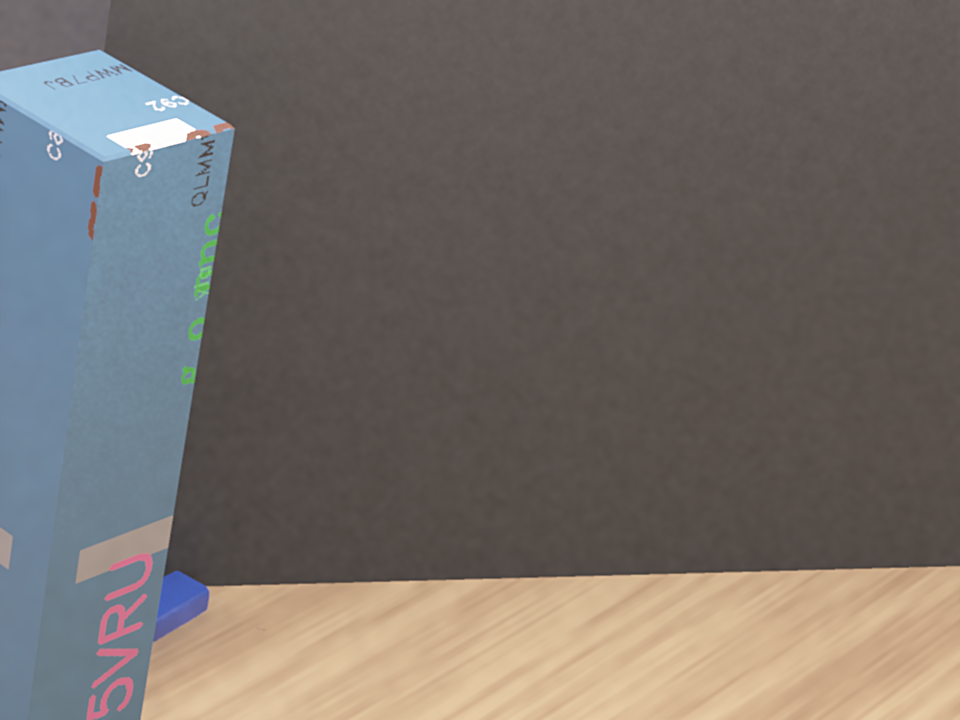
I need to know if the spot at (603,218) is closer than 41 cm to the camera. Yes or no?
No.

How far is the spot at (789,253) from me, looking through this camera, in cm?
80.8 cm.

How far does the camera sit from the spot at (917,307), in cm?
83.3 cm.

